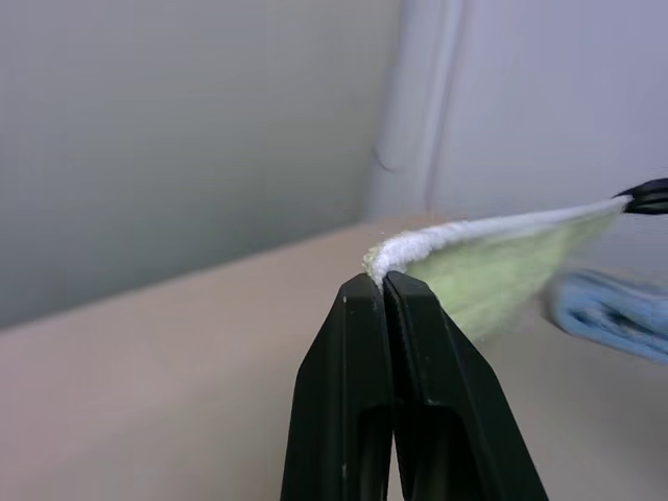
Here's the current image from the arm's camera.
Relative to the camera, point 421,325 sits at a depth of 7.0 cm.
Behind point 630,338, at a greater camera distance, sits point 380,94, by 43.3 cm.
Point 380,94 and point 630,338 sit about 66.8 cm from each other.
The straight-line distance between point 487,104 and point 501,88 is 3.8 cm.
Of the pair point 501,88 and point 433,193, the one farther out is point 433,193.
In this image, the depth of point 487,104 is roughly 82.0 cm.
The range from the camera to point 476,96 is 82.7 cm.
